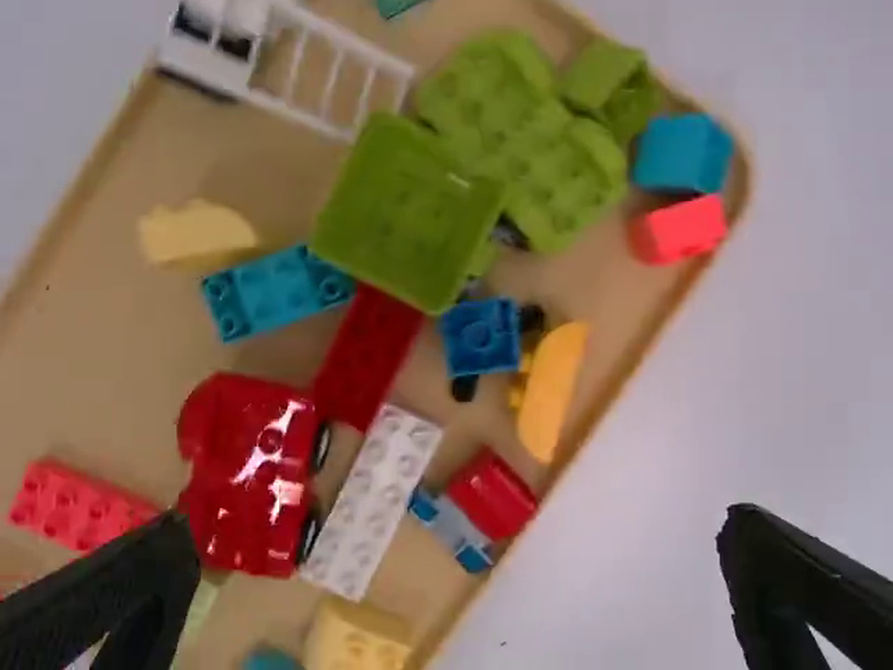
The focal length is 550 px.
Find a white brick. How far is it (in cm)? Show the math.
Location: (371, 501)
Opposite edges: (327, 591), (415, 415)
Apparent span = sqrt((415 - 327)**2 + (591 - 415)**2) = 197 px
True span ~ 9.9 cm
Distance from the camera = focal length * true span / apparent span = 550 * 9.9 / 197 = 27.6 cm
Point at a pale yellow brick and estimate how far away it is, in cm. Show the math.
Location: (357, 639)
Opposite edges: (307, 633), (408, 633)
Apparent span = 408 - 307 = 101 px
True span ~ 5.1 cm
Distance from the camera = focal length * true span / apparent span = 550 * 5.1 / 101 = 27.8 cm
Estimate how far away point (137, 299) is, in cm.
26.4
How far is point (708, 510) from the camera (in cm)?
27.9
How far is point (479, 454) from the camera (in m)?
0.270
